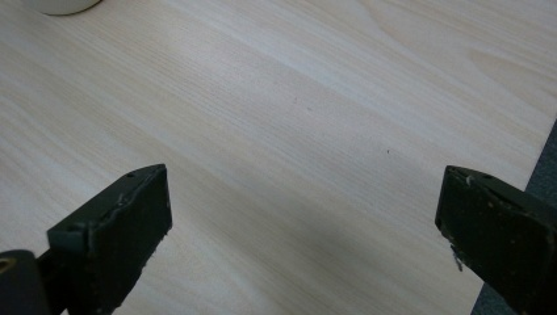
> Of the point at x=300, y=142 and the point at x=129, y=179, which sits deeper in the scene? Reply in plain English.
The point at x=300, y=142 is the farther one.
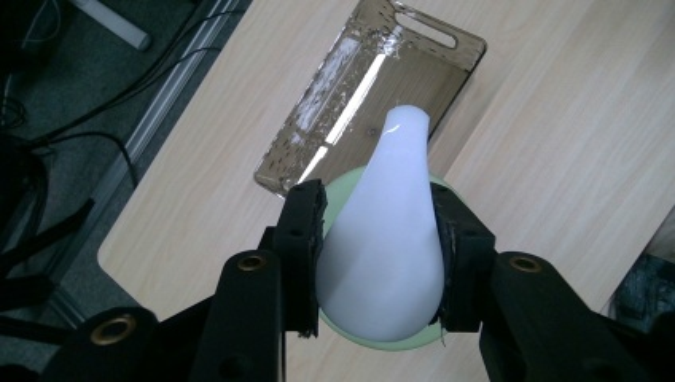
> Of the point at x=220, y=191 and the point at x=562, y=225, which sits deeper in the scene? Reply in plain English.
The point at x=220, y=191 is the farther one.
